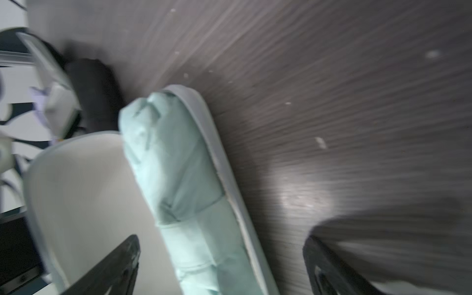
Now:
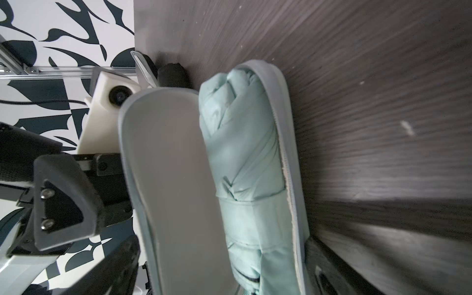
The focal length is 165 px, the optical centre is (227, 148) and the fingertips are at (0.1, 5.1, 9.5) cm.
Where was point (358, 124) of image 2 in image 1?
[287, 138]
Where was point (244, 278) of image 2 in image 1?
out of view
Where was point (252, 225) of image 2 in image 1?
[200, 241]
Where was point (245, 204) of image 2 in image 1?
[189, 222]
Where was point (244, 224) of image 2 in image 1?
[192, 244]
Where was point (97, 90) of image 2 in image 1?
out of view
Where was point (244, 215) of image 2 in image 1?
[190, 234]
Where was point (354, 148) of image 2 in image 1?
[285, 158]
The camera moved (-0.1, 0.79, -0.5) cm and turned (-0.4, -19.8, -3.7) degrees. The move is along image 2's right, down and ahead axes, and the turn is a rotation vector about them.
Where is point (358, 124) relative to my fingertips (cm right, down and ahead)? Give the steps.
Match in image 1: (287, 138)
Lens distortion: small
Without the rotation = (287, 138) rotated by (0.4, 19.8, 3.7) degrees = (365, 141)
Parallax in y = 141 − 124 = 17 px
Pixels from centre = 141 − 148 = -7 px
Depth = (focal length × move down − pixels from centre × move ahead) / parallax = (165 × 0.79 − (-7) × (-0.5)) / 17 = (130.35 − 3.5) / 17 = 126.85 / 17 = 7.5 cm
Right of the camera = (x − centre x) × depth / focal length = (358 − 227) × 7.5 / 165 = 6.0 cm
Down from the camera = (y − centre y) × depth / focal length = (124 − 148) × 7.5 / 165 = -1.1 cm
Offset = (right, down, depth) − fingertips = (6.0, -1.1, 7.5) − (0.1, 5.1, 9.5) = (5.9, -6.2, -2.0) cm
If I closed now, would that point be between the fingertips? no
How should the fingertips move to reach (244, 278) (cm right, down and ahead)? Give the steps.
Match in image 1: out of view, so can't triangulate
Depth ≈ 10.0 cm
Right of the camera ≈ 1.1 cm
Down from the camera ≈ 7.3 cm
Offset = (right, down, depth) − fingertips = (1.1, 7.3, 10.0) − (0.1, 5.1, 9.5) = (1.0, 2.2, 0.5) cm
If I closed now, would that point be between the fingertips? no
